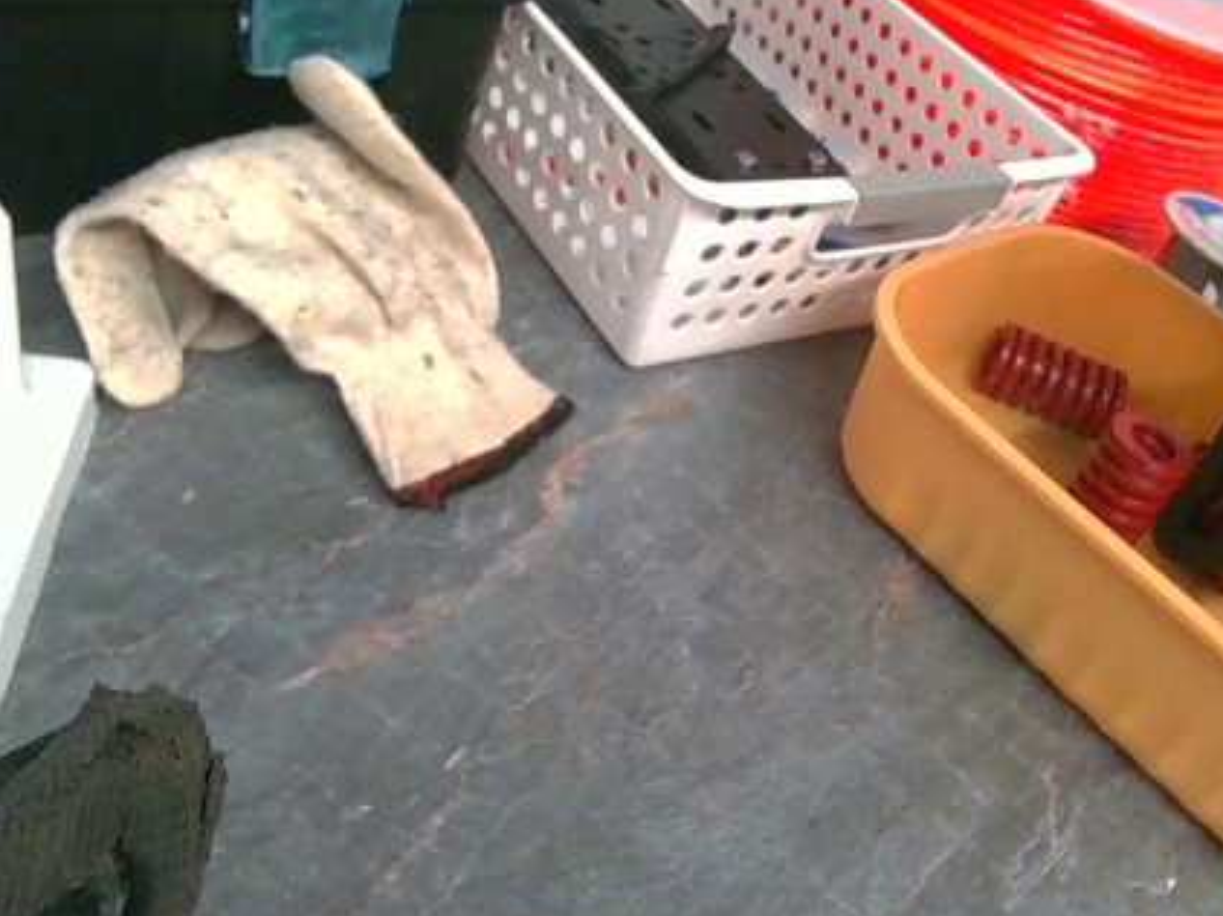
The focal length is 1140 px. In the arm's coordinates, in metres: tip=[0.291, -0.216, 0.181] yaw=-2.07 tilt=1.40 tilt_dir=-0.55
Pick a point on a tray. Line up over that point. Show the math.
Tray: at (1088, 592)
Where the gripper would land: below the picture
Error right in the picture ≈ 0.130 m
Error up in the picture ≈ 0.172 m
Picture right, in the arm's axes = (cos(yaw), sin(yaw)) = (cos(-2.07), sin(-2.07)) = (-0.479, -0.878)
Picture up, in the arm's axes = (-sin(yaw), cos(yaw)) = (0.878, -0.479)
Move = error right * picture right + error up * picture up = 0.130 * (-0.479, -0.878) + 0.172 * (0.878, -0.479) = (0.089, -0.197) m
Goal = tip + move = (0.291, -0.216) + (0.089, -0.197) = (0.380, -0.413) m
Distance to move = sqrt(0.089^2 + (-0.197)^2) = 0.216 m
Lined up to begin with (within 0.02 m)? 0.216 >= 0.02, so no
